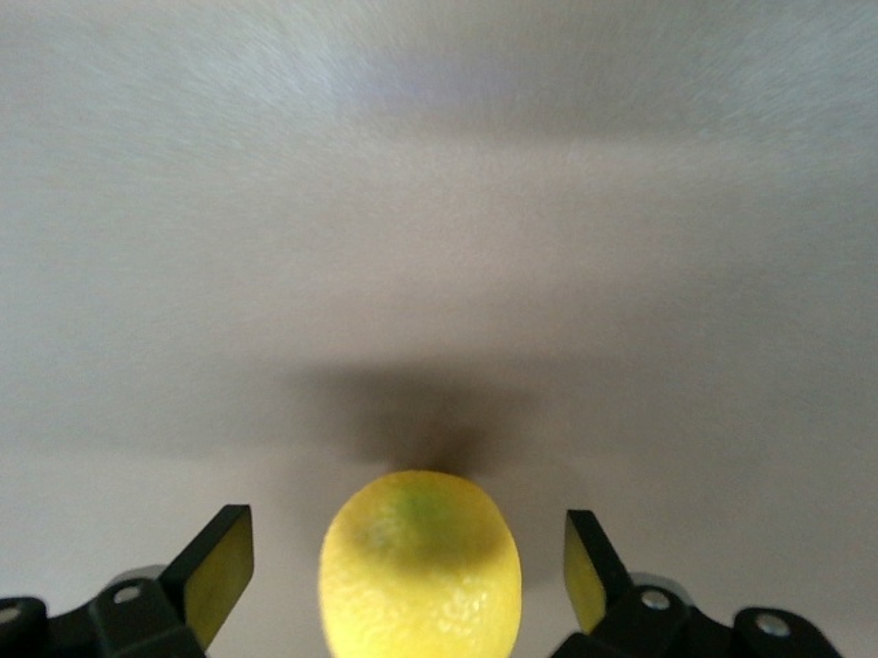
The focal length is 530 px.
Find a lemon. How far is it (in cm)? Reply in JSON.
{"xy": [420, 566], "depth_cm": 13.7}
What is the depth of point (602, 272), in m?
0.15
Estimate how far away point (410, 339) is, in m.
0.17
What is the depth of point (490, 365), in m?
0.17
